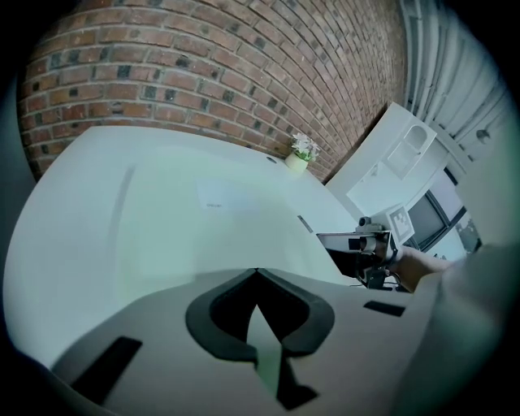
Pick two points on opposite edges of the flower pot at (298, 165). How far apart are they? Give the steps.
Physical size ≈ 12.0 cm
Edge pixels: (287, 157), (305, 169)
Size in the image = √((305 − 287)² + (169 − 157)²) = 22 px
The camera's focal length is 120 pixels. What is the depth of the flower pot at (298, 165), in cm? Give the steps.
Distance from the camera = focal length × physical size / size in the image = 120 × 12.0 / 22 = 65.5 cm
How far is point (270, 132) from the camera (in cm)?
55.8
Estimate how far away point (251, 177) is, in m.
0.362
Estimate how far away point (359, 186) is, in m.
1.162
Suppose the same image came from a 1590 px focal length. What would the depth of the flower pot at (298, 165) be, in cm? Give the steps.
Distance from the camera = focal length × physical size / size in the image = 1590 × 12.0 / 22 = 867.3 cm
